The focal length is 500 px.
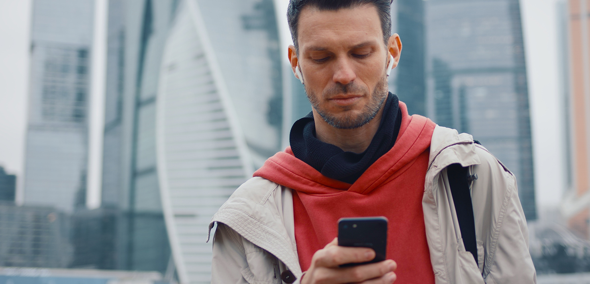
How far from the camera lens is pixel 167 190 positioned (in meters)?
71.4

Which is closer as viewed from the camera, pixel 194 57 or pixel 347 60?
pixel 347 60

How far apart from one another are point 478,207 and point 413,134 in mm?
277

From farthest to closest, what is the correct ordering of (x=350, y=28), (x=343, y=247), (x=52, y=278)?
1. (x=52, y=278)
2. (x=350, y=28)
3. (x=343, y=247)

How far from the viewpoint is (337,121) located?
1.47m

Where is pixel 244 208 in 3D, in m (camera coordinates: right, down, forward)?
(-0.14, 0.19, 1.44)

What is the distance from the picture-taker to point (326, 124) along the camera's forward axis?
61.8 inches

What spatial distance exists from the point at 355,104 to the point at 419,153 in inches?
9.2

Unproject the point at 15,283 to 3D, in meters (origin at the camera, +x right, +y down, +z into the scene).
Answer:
(-30.28, 15.35, 55.92)

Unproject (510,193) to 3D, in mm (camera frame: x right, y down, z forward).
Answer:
(591, 142, 1339)

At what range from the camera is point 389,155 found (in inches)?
56.0

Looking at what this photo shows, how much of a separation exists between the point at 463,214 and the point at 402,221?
0.17 m

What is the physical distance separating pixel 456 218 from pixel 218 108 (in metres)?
68.7

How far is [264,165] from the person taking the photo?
1.60 m

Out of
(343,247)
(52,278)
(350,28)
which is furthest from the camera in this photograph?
(52,278)

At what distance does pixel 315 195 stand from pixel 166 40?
8091cm

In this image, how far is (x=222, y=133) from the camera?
228 ft

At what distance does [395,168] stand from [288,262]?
40cm

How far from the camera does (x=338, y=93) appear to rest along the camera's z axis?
1.43 meters

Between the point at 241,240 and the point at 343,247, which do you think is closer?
the point at 343,247

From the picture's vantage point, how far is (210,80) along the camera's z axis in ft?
225

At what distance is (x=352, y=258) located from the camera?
1.04 meters

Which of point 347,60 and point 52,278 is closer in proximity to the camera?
point 347,60
